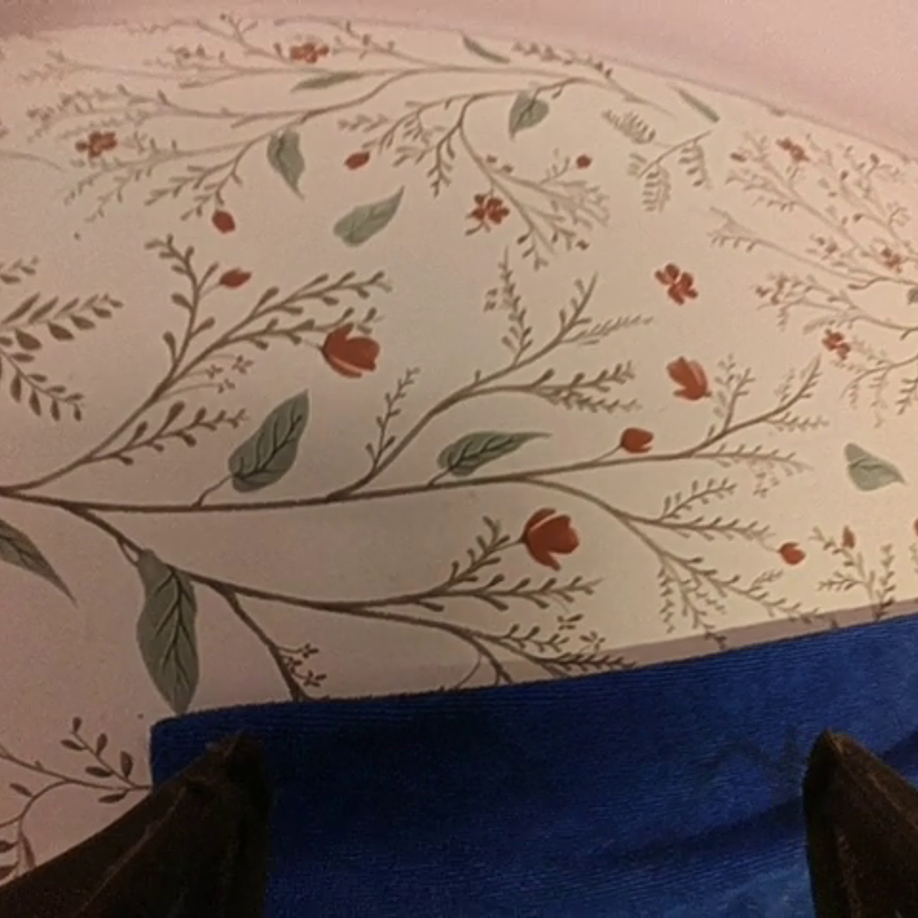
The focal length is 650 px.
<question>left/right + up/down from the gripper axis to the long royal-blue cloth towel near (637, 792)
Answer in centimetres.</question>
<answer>Right 2.5 cm; down 5.0 cm.</answer>
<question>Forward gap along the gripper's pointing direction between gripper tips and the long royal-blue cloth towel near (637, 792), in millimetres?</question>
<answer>31 mm.</answer>
